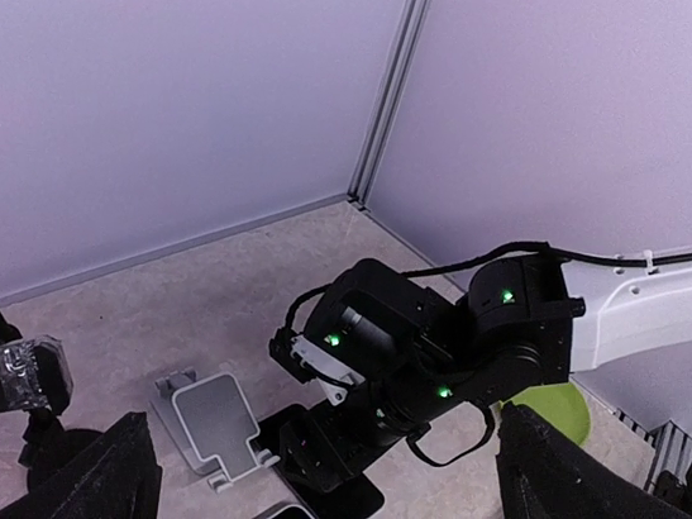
Operator: How do I get my jaws over to the black stand located at (358,499)? Need all three directions. (in centimetres)
Robot: 3.6 cm to the right, 33.0 cm down, 15.5 cm forward.
